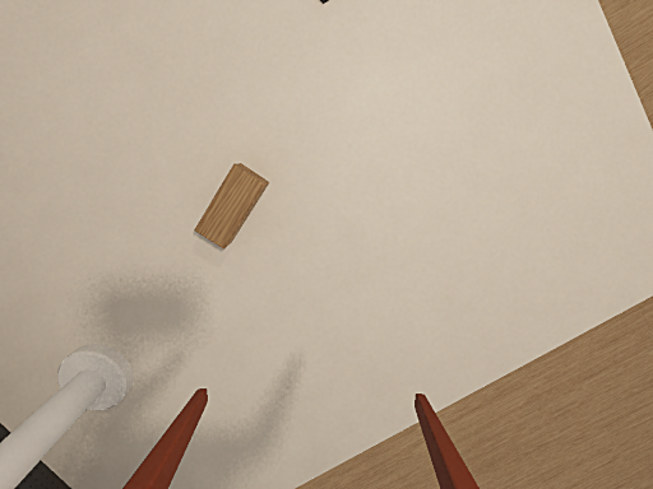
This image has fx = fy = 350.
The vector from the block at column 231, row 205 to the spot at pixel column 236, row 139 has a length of 8 cm.
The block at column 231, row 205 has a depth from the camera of 38 cm.
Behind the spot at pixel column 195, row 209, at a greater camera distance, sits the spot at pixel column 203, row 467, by 10 cm.
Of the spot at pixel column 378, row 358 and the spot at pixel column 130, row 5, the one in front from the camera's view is the spot at pixel column 130, row 5.
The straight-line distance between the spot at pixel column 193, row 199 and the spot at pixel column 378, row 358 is 31 cm.
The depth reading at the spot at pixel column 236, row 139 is 40 cm.
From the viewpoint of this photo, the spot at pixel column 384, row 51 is 37 cm away.
